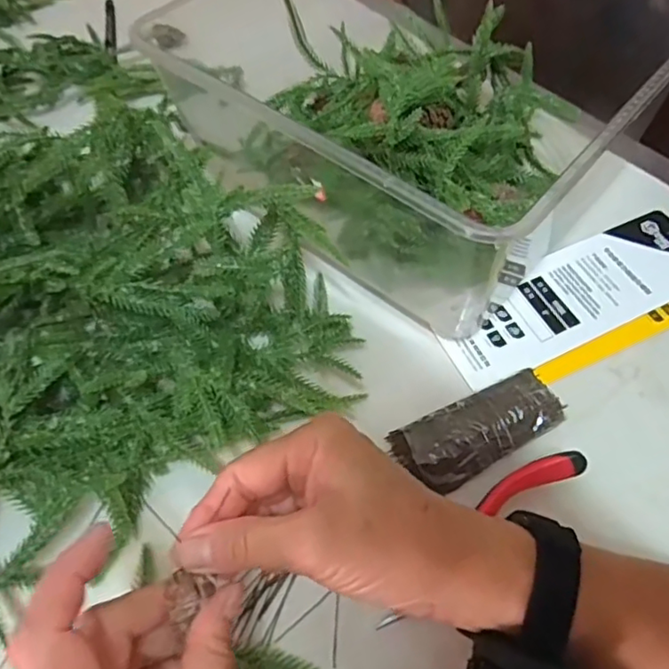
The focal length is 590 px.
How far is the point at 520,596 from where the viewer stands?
0.232 metres

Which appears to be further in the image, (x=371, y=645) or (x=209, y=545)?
(x=371, y=645)

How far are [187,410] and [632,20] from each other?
16.87 inches

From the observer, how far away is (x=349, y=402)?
0.384 metres

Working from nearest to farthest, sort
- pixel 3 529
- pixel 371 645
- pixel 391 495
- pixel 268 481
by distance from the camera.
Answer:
pixel 391 495 < pixel 268 481 < pixel 371 645 < pixel 3 529

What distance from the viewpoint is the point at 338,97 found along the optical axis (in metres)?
0.488

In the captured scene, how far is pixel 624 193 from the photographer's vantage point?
47.8cm

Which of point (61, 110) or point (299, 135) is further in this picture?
point (61, 110)

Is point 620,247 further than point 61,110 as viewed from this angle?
No

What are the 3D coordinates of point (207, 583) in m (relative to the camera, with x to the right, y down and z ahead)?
(-0.052, 0.103, 0.251)

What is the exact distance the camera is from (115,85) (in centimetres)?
59.1

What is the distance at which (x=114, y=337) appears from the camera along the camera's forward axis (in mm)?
401

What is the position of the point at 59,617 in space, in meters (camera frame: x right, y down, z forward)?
(-0.089, 0.092, 0.202)

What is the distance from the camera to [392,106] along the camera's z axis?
0.401 m

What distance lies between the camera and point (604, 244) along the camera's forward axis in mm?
446

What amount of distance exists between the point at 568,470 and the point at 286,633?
179 mm

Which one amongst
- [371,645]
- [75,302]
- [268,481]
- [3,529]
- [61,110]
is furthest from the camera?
[61,110]

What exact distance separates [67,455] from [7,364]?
65 mm

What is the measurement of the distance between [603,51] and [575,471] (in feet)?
1.134

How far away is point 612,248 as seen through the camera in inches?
17.39

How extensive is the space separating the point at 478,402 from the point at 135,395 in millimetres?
204

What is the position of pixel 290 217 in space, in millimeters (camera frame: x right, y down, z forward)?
(-27, -76, 381)

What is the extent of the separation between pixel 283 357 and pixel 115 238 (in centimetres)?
13.5
